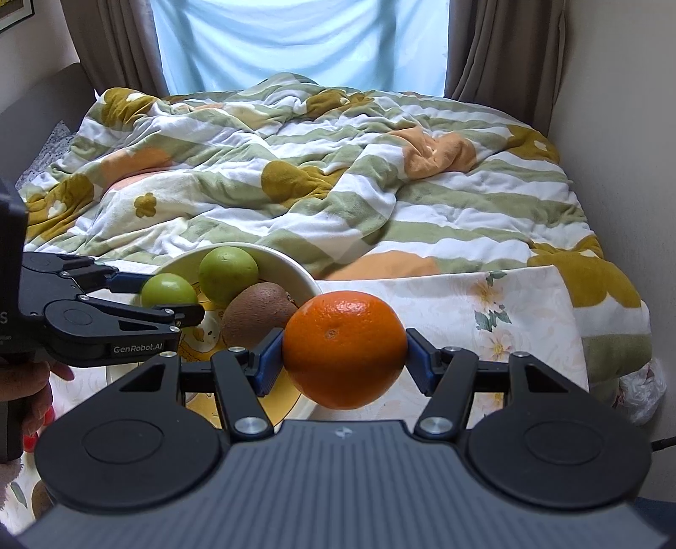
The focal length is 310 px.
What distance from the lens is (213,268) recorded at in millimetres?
236

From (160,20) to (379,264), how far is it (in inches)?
56.95

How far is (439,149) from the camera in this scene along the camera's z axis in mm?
697

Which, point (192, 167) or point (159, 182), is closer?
point (159, 182)

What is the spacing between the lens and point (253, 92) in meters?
0.98

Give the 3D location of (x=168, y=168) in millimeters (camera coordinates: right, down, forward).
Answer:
(-465, -246, 729)

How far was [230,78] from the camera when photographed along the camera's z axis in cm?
120.3

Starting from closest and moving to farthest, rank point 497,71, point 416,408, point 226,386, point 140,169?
point 226,386, point 416,408, point 140,169, point 497,71

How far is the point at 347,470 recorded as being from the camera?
45 mm

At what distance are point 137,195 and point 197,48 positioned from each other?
955 millimetres

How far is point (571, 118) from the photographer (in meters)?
0.76

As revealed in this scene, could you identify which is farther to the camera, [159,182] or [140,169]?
[140,169]

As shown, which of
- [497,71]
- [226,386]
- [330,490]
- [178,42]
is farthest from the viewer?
[178,42]

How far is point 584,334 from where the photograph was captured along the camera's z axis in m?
0.34

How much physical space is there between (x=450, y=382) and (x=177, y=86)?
165.4 centimetres

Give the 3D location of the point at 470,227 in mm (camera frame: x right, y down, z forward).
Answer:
(247, -63, 573)

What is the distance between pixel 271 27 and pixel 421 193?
1.02 m

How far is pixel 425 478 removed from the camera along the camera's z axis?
0.04m

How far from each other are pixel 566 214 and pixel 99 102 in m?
1.43

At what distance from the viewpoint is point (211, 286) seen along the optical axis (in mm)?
234

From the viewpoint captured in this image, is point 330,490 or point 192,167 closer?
point 330,490

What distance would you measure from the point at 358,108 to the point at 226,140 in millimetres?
387

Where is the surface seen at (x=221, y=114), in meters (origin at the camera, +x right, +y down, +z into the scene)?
(-0.335, -0.405, 0.767)
